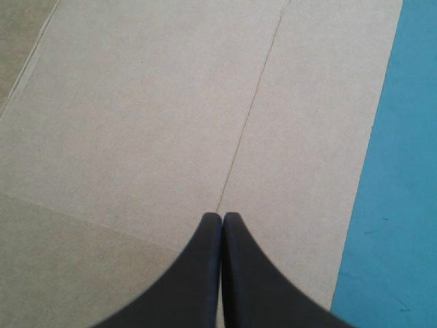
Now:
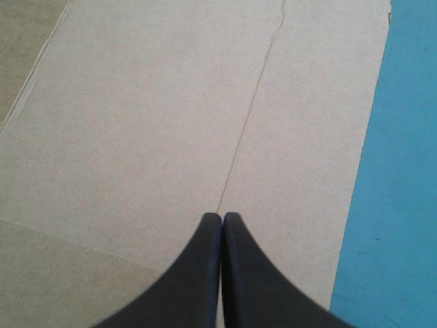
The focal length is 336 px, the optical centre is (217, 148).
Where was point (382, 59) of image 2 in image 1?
[395, 35]
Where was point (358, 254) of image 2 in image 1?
[365, 233]
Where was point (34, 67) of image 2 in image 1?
[37, 42]
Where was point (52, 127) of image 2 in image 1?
[56, 103]
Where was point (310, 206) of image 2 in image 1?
[317, 185]
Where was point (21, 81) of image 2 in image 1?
[24, 56]
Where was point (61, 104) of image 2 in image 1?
[65, 80]
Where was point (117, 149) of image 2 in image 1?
[123, 127]
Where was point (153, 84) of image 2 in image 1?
[159, 60]
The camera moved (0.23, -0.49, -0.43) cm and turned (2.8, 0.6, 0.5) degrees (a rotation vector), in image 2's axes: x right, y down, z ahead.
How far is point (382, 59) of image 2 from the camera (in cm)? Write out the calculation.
In image 1: (395, 35)
Lens distortion: small
Without the rotation = (395, 35) rotated by (-2.8, -0.6, -0.5) degrees = (387, 52)
Shift in y = 52 − 59 = -7 px, too small to triangulate
Depth ≈ 30.8 cm
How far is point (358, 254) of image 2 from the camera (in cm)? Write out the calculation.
In image 1: (365, 233)
Lens distortion: small
Without the rotation = (365, 233) rotated by (-2.8, -0.6, -0.5) degrees = (364, 249)
Shift in x = 364 − 358 = 6 px, too small to triangulate
Depth ≈ 26.2 cm
